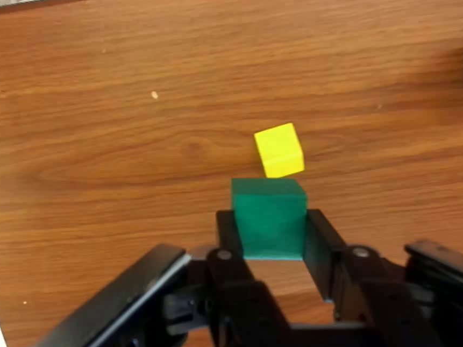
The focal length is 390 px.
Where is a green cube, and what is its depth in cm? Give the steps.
Location: (268, 199)
Edge pixels: (235, 219), (305, 219)
Size in pixels = 305 − 235 = 70 px
Real size ≈ 2.8 cm
Depth = focal length × real size ÷ size in pixels = 390 × 2.8 ÷ 70 = 15.6 cm
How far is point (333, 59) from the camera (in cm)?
29.6
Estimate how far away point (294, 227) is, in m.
0.162
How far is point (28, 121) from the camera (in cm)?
32.5
